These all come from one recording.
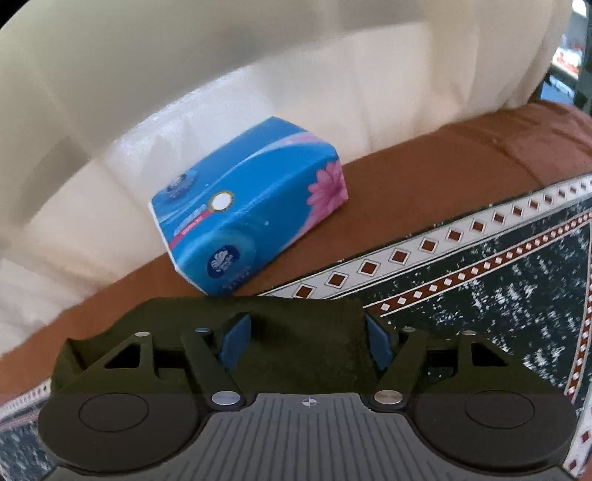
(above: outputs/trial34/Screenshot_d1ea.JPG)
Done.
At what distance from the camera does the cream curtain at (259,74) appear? 17.4 centimetres
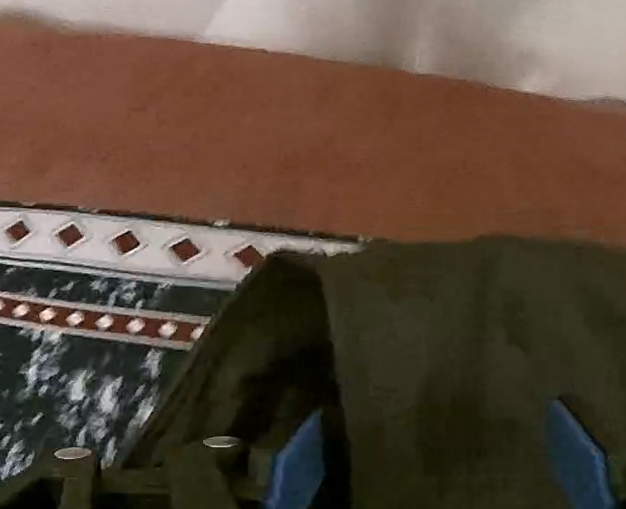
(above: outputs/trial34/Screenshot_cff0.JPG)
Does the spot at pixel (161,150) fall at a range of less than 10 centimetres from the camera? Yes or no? no
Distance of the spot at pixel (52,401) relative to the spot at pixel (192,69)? 15.7 centimetres
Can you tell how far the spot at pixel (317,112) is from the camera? 28.0 centimetres
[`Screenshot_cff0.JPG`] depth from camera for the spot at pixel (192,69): 29.5 centimetres
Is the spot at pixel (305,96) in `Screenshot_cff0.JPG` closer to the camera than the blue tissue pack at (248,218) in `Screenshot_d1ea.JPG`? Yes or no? no
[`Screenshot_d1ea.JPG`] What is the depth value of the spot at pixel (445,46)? 17.4 centimetres
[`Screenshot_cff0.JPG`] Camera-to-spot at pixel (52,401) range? 21.7 centimetres
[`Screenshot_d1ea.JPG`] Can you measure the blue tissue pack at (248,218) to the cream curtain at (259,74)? 11.3 centimetres
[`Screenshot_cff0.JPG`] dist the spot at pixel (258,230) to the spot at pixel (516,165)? 10.8 centimetres
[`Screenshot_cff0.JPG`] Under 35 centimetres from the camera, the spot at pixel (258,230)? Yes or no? yes
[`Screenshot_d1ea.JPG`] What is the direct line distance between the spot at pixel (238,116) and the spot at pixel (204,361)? 19.0 centimetres
